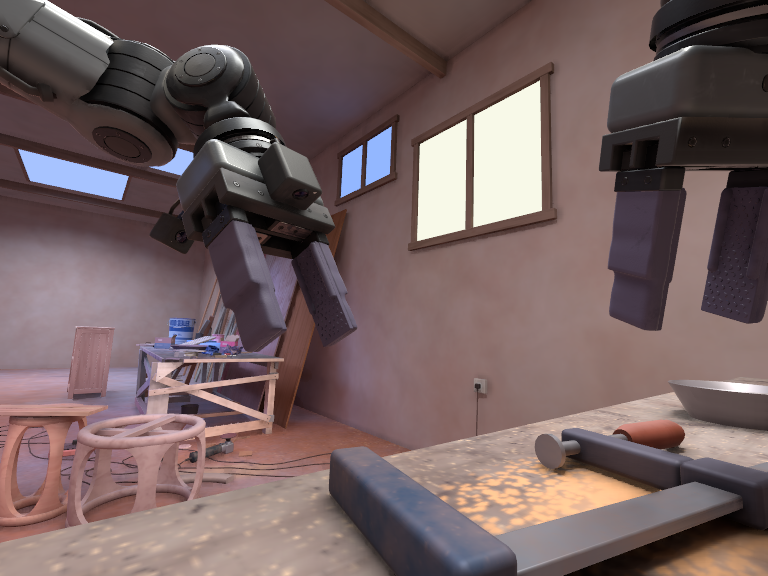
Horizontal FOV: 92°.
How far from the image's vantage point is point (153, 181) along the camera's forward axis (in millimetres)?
5276

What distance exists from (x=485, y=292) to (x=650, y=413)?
1954 mm

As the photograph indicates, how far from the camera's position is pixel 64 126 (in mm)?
4116

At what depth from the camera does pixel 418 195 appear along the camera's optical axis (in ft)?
9.84

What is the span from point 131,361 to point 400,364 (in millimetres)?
6986

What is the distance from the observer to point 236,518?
17.0cm

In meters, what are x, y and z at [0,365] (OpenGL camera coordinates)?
(-6.555, -1.325, -6.330)

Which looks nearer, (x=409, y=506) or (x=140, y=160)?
(x=409, y=506)

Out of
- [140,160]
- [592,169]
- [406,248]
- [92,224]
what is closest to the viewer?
[140,160]

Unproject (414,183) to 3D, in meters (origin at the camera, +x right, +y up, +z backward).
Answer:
(0.248, 0.850, -3.014)

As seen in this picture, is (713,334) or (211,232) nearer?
(211,232)

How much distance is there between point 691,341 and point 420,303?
1.65 metres

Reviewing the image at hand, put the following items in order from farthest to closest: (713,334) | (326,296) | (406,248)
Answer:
(406,248)
(713,334)
(326,296)

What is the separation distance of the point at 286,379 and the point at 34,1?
346.1cm

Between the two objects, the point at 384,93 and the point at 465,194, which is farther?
the point at 384,93

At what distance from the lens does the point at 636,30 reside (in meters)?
1.86

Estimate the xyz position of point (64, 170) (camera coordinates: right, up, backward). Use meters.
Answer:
(-4.565, 1.679, -5.291)

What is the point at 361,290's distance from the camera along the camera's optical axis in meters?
3.48

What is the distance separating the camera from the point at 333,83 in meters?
3.23

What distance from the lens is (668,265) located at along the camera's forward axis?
0.19 meters

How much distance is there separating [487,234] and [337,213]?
1.92 meters

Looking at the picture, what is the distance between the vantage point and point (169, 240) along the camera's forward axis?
296 mm

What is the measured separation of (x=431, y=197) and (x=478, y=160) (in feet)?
1.52
